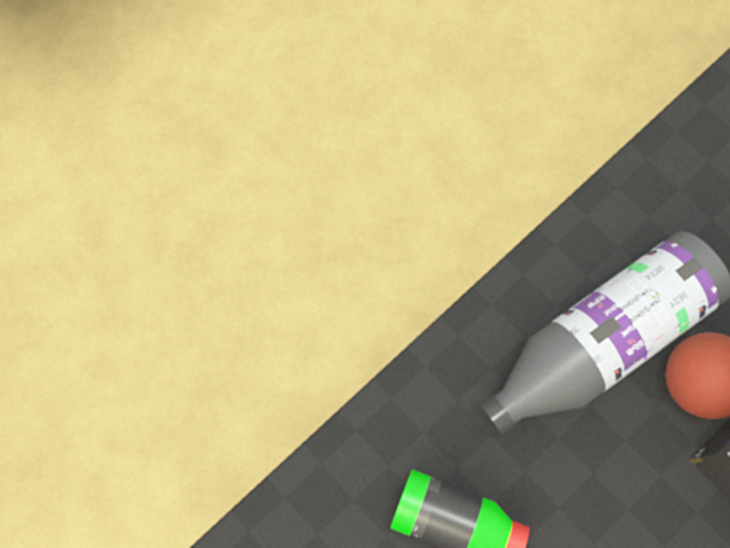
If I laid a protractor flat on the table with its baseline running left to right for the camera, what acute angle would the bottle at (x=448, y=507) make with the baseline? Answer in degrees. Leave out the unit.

21

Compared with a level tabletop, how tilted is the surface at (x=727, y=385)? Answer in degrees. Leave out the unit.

21

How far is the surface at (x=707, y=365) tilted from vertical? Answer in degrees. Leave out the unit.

67

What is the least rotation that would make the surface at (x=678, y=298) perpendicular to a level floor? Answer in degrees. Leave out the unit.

72

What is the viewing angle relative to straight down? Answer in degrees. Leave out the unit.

15

